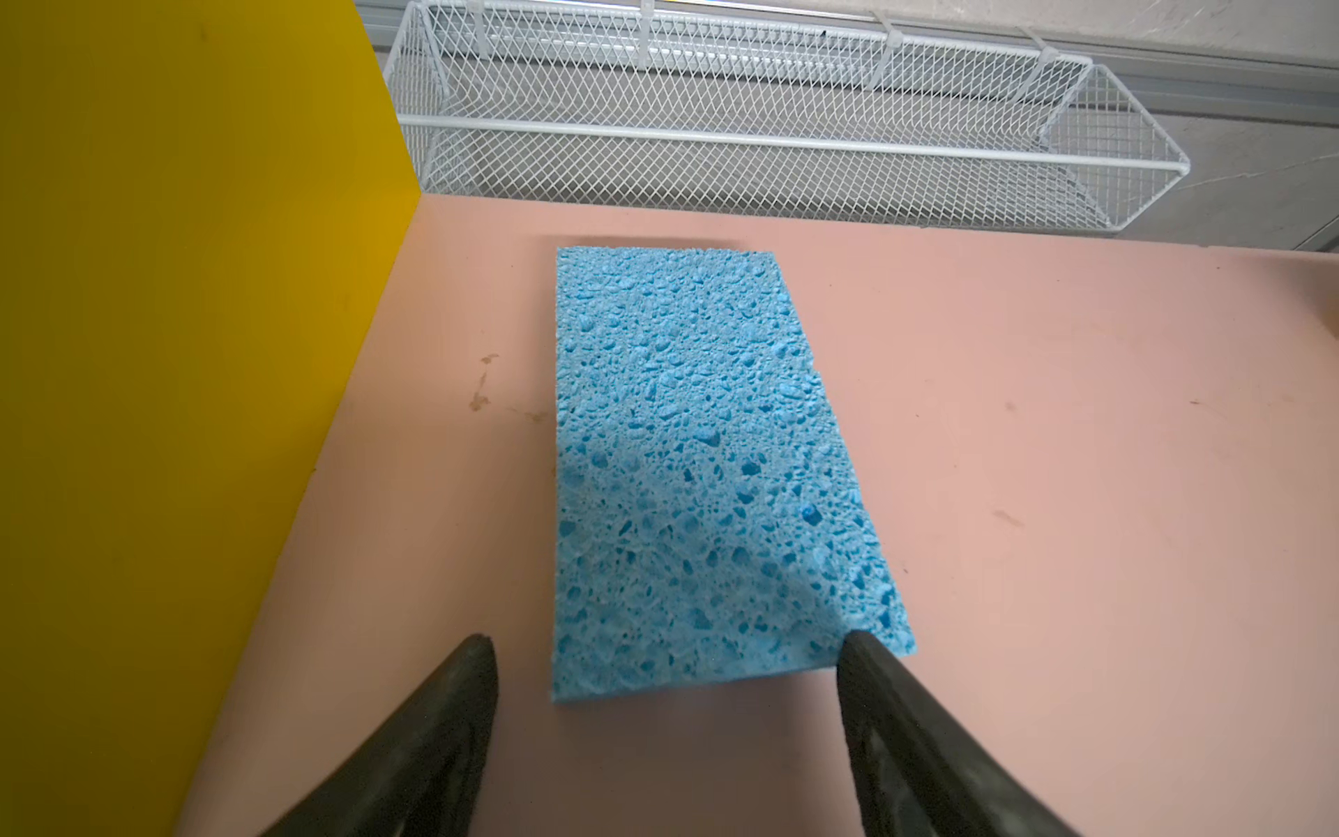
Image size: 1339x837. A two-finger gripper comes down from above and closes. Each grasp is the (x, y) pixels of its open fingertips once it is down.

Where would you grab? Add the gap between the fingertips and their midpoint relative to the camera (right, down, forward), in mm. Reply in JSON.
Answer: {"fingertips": [[529, 440], [841, 425]], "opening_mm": 90, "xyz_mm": [7, 9, 132]}

